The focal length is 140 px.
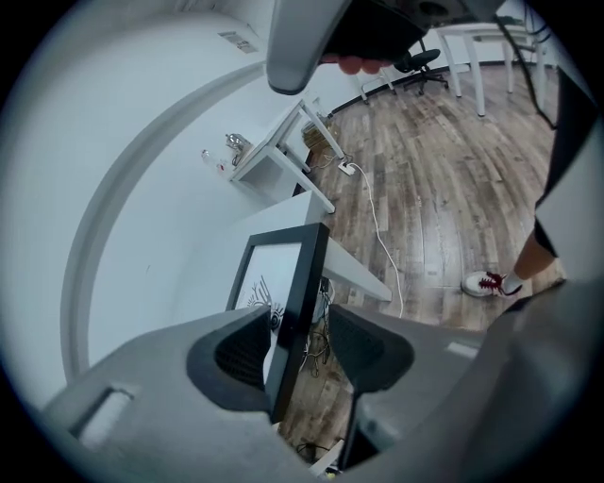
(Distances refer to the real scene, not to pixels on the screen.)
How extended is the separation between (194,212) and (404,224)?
140.1cm

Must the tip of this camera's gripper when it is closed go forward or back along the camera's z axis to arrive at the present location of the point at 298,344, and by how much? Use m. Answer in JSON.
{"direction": "back", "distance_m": 0.027}

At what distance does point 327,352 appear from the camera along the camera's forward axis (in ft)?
2.341

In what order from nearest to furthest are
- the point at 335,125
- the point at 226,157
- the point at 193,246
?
1. the point at 193,246
2. the point at 226,157
3. the point at 335,125

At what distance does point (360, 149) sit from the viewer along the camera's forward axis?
129.7 cm

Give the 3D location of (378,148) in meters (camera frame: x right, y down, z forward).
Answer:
(0.741, -0.875, 1.130)

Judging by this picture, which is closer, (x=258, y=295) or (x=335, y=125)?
(x=258, y=295)

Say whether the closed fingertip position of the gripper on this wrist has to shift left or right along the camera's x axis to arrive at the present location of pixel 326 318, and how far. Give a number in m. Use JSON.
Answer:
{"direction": "right", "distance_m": 0.145}

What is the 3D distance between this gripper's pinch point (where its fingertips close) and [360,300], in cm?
78.0

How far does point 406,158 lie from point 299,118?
93.1cm

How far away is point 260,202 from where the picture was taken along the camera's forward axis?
1263mm

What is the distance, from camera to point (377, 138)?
3.922 feet

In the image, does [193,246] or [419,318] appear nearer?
[419,318]

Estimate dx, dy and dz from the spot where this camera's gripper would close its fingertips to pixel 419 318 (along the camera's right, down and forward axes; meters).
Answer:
(0.573, 0.337, 0.418)

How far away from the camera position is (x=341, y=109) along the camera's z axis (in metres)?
2.092

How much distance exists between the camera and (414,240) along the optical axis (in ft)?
2.269

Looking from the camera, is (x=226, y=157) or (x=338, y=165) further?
(x=338, y=165)

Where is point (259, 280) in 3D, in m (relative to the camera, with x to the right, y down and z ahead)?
(-0.043, 0.041, 0.136)

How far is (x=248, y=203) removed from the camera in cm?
117.8

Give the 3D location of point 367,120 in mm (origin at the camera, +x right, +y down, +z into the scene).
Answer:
(865, -1570, 1442)

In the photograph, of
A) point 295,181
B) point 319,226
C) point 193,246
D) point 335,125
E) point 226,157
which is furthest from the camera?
point 335,125

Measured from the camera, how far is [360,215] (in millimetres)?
998

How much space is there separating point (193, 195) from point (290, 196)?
3.031ft

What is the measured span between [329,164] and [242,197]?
1045mm

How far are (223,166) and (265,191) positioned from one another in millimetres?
434

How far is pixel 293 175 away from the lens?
34.48 inches

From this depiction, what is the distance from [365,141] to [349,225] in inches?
41.49
